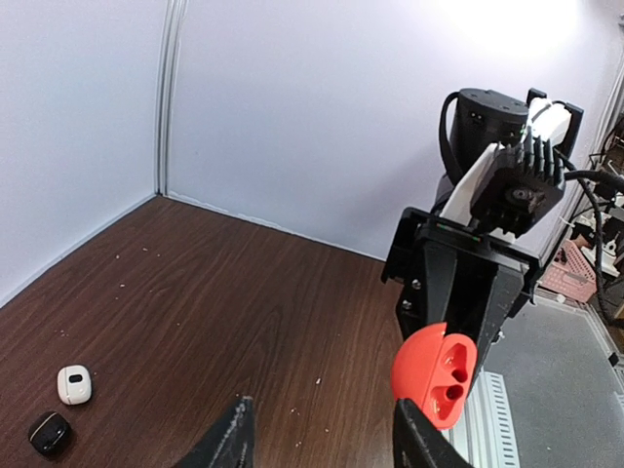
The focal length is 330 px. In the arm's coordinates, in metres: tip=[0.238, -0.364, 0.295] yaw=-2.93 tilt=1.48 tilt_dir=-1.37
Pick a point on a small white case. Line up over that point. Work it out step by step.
Small white case: at (72, 379)
Going straight down, the gripper lands: below the picture
Offset right in the picture ≈ -0.266 m
Offset up in the picture ≈ 0.119 m
Picture right, in the arm's axes = (cos(yaw), sin(yaw)) = (cos(-2.93), sin(-2.93)) = (-0.978, -0.210)
Picture up, in the arm's axes = (-sin(yaw), cos(yaw)) = (0.210, -0.978)
Move = offset right * picture right + offset up * picture up = -0.266 * (-0.978, -0.210) + 0.119 * (0.210, -0.978) = (0.285, -0.061) m
Target = tip + move = (0.238, -0.364) + (0.285, -0.061) = (0.523, -0.425) m
Length of the move = sqrt(0.285^2 + (-0.061)^2) = 0.291 m
Already lined up (within 0.02 m)? 0.291 >= 0.02, so no
